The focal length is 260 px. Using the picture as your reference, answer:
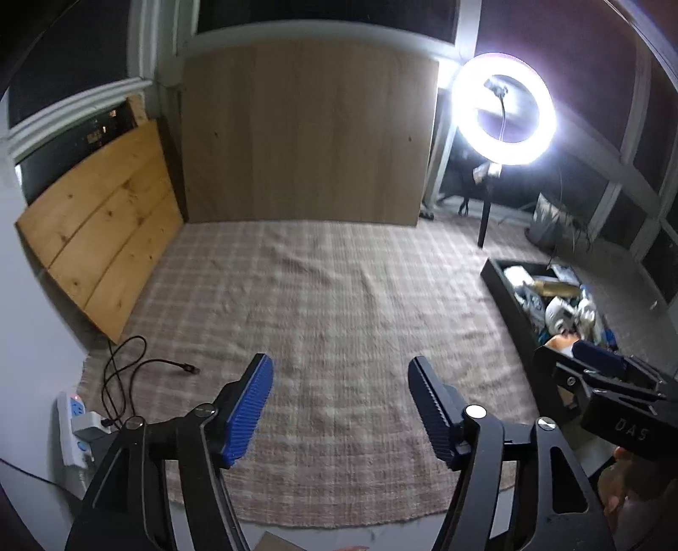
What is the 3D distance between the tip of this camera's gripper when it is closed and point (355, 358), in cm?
24.3

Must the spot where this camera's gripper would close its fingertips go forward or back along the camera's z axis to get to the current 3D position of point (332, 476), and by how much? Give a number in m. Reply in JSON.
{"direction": "forward", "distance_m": 0.112}

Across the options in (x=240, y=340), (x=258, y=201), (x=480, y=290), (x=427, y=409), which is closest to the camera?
(x=427, y=409)

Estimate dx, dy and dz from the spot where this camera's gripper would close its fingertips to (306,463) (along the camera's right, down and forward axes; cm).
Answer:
(-3.7, 17.3, 12.2)

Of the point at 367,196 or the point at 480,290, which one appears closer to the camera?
the point at 480,290

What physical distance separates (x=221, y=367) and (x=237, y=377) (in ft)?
0.094

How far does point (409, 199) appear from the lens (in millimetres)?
580

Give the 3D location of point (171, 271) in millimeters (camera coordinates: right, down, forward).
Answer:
(-339, -30, 452)

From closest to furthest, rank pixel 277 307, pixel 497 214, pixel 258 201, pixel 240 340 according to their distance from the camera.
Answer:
pixel 240 340 → pixel 277 307 → pixel 258 201 → pixel 497 214

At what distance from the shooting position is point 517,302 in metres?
0.406

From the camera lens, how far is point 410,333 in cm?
40.0

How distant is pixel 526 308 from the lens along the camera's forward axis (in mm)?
381

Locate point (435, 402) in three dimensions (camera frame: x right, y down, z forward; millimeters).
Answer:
(34, 40, 79)

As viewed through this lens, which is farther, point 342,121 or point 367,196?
point 367,196

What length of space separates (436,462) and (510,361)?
0.747 feet

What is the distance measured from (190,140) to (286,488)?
662mm

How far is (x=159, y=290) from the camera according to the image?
416mm

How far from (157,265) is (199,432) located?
0.538m

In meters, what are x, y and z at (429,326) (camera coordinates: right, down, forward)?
(0.152, 0.067, 0.412)

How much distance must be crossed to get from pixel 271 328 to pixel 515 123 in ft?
2.461

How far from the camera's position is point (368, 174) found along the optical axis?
54.0 cm

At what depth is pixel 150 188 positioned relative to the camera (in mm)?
430

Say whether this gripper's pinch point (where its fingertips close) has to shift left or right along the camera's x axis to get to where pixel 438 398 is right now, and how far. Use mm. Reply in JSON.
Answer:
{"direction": "right", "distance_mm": 35}

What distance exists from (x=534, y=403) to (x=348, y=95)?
2.206 ft

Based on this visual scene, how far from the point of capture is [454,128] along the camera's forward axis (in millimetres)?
533

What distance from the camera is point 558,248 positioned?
669 mm
